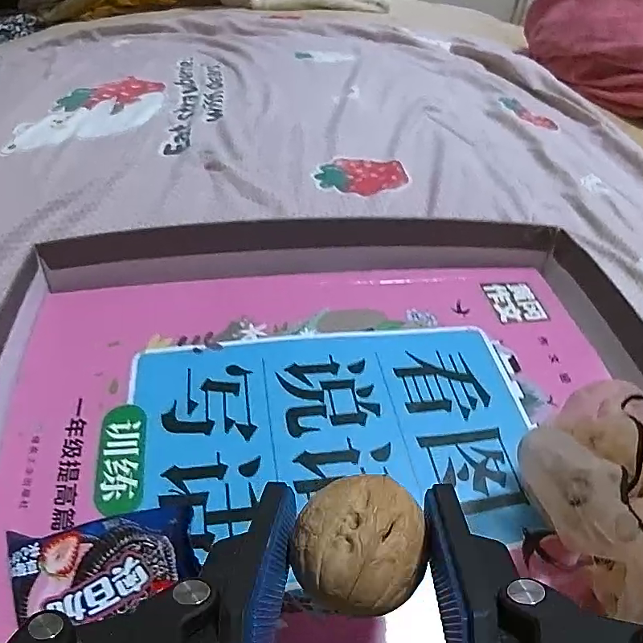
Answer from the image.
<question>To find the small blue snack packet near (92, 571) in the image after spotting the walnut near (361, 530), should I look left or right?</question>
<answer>Left</answer>
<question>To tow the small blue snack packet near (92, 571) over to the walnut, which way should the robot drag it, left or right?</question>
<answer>Right</answer>
